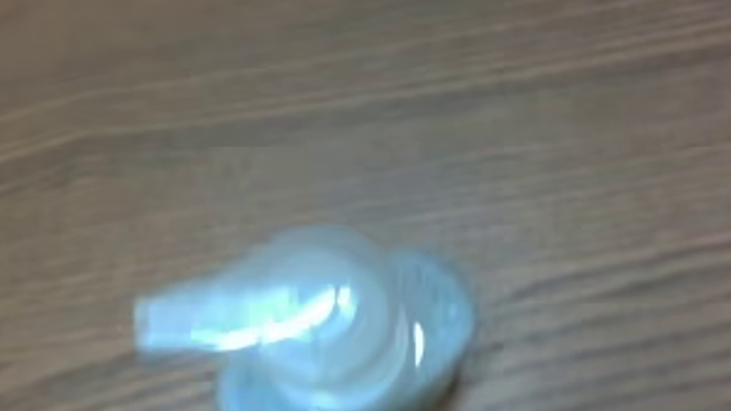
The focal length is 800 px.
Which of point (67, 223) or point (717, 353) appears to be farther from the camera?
point (67, 223)

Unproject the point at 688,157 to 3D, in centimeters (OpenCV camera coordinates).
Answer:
(13.1, -1.9, 34.8)

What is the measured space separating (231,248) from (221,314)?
18.1 centimetres

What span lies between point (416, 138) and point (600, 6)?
0.329 feet

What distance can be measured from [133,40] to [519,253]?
208 mm

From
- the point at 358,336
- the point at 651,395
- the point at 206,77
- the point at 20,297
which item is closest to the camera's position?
the point at 358,336

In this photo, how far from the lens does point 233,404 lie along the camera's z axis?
0.748 feet

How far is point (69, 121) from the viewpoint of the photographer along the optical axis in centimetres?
37.2

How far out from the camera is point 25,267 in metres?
0.35

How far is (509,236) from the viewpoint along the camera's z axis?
341 millimetres

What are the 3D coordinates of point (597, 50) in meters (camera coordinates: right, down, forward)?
(0.099, -0.066, 0.366)

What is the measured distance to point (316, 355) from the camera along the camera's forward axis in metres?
0.17

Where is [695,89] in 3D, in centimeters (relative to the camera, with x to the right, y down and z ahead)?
(13.7, -4.8, 35.7)

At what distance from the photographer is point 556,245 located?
33.8cm

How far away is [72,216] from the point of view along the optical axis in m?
0.36

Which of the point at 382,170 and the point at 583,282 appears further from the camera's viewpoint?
the point at 382,170

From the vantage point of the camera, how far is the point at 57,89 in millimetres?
378

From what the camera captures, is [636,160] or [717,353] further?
[636,160]

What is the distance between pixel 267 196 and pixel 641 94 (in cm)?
16.5

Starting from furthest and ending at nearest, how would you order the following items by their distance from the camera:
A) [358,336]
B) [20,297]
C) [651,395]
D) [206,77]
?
[206,77], [20,297], [651,395], [358,336]

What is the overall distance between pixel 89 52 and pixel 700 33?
0.28 m

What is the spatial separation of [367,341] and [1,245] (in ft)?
0.79

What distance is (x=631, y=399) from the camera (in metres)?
0.32
